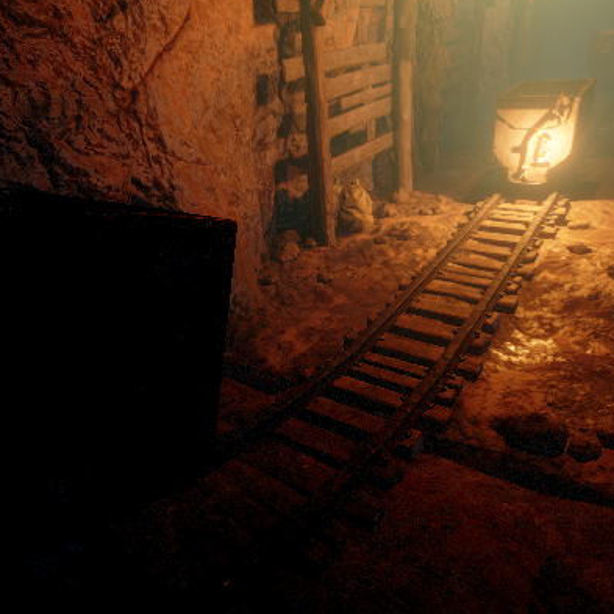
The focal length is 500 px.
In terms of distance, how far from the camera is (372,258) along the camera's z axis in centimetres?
630

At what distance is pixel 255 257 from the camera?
6.35 meters

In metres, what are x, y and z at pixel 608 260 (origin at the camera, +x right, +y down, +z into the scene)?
(3.24, -0.51, 5.65)

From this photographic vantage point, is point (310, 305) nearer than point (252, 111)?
Yes

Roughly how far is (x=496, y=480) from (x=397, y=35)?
6782mm

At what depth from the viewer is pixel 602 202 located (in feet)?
24.5

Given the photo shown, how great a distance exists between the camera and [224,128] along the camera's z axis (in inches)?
216

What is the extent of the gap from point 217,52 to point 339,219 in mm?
2874

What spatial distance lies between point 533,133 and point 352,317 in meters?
4.07

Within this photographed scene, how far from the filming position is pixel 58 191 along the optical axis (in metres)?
3.90

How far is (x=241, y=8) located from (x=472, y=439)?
477cm

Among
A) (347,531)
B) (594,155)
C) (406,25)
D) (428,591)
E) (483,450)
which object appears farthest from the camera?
(594,155)

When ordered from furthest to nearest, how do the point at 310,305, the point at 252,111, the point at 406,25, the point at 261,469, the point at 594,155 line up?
the point at 594,155 → the point at 406,25 → the point at 252,111 → the point at 310,305 → the point at 261,469

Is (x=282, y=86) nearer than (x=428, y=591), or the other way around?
(x=428, y=591)

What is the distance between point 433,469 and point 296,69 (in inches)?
183

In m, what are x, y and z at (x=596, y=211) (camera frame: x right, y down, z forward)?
(4.00, -1.33, 7.27)

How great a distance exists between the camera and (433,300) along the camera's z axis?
5155 millimetres

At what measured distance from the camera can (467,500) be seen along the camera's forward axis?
9.29ft

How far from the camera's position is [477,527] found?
8.51 feet

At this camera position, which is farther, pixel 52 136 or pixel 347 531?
pixel 52 136

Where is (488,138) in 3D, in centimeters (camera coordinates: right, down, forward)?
(417, -392, 1189)

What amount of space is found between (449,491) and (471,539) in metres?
0.42

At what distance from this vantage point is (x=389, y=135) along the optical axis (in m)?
8.27
